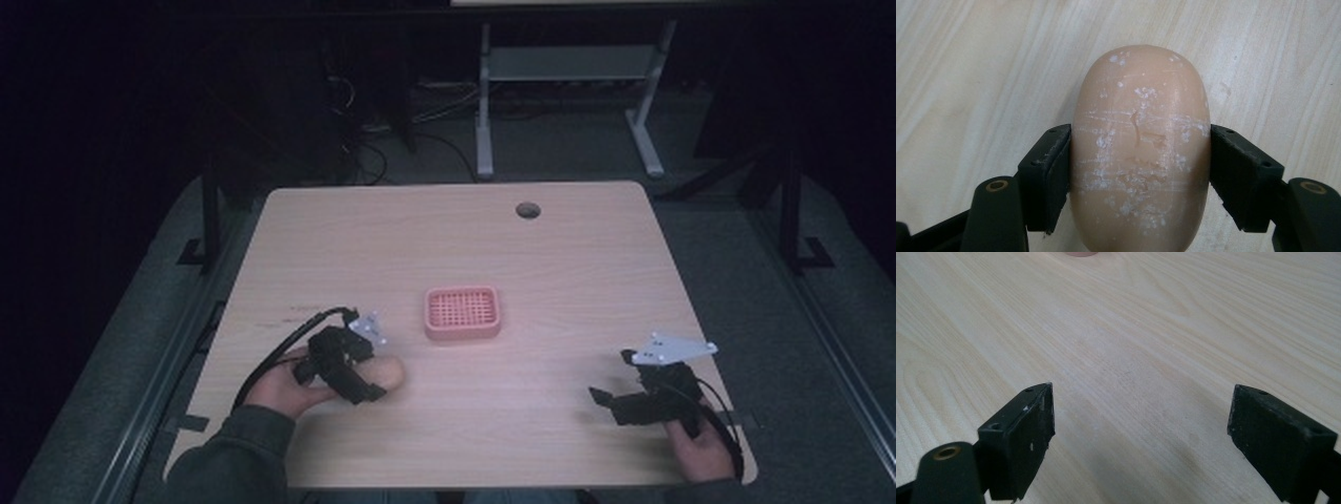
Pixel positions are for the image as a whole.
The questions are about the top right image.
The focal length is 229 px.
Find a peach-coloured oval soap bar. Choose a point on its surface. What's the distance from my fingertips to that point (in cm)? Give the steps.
Where the fingertips would meet: at (1138, 141), depth ≈ 11.4 cm
Peach-coloured oval soap bar: at (1140, 153), depth ≈ 7.6 cm
Ahead = object depth − fingertip depth = 7.6 − 11.4 = -3.8 cm
Right of the fingertips ≈ -0.2 cm
Down from the fingertips ≈ 0.1 cm
Straight-line distance = √(ahead² + right² + down²) = √((-3.8)² + (-0.2)² + 0.1²) = 3.8 cm
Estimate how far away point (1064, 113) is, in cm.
12.8
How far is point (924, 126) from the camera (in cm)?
12.5
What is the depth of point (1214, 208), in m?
0.126
